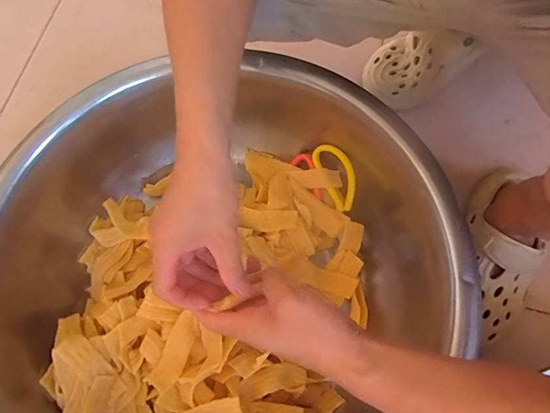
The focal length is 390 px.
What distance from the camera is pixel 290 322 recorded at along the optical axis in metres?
0.307

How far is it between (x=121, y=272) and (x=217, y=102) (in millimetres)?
326

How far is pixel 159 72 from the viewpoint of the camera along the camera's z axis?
50.5 centimetres

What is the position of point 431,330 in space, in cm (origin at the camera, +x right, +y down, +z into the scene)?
(20.9, 16.6, 52.7)

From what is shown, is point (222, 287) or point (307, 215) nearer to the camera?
point (222, 287)

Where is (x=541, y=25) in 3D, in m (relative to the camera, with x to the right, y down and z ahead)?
(0.211, -0.143, 0.312)

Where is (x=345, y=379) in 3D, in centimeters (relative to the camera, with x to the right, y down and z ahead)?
(5.2, 12.9, 29.4)

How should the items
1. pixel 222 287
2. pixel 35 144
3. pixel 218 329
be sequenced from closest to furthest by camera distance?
pixel 218 329 < pixel 222 287 < pixel 35 144

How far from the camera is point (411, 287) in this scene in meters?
0.567

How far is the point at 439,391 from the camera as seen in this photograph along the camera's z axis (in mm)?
277

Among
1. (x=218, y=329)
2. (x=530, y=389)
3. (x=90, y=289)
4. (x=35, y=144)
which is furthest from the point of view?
(x=90, y=289)

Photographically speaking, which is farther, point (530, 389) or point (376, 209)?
point (376, 209)

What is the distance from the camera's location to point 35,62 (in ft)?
2.285

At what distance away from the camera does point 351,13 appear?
412 millimetres

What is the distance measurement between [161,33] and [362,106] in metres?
0.441

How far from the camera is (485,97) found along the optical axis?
0.663 m

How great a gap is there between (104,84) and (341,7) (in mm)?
303

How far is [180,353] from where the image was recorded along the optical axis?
1.517ft

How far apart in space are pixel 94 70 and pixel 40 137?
0.881ft

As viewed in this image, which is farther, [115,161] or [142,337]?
[115,161]

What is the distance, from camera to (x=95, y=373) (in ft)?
1.526

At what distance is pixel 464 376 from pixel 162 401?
332 millimetres

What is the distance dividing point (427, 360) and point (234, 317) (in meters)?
0.156
